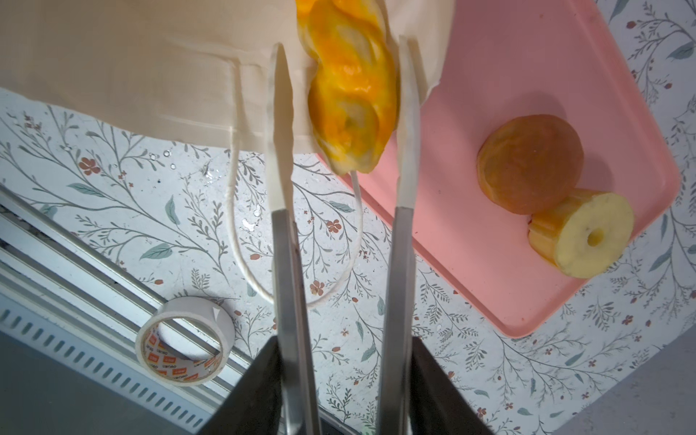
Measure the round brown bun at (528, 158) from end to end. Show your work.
Actual span ≈ 8.8 cm
Endpoints: (516, 117), (543, 209)
Span in pixels = sqrt((543 - 516)^2 + (209 - 117)^2) = 96 px
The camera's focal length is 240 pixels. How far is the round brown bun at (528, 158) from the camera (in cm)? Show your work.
Distance = focal length * actual span / span in pixels = 240 * 8.8 / 96 = 22.0 cm
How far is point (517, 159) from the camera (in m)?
0.225
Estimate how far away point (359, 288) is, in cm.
29.2
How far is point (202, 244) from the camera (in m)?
0.257
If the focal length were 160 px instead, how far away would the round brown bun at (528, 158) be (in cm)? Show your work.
Distance = focal length * actual span / span in pixels = 160 * 8.8 / 96 = 14.7 cm
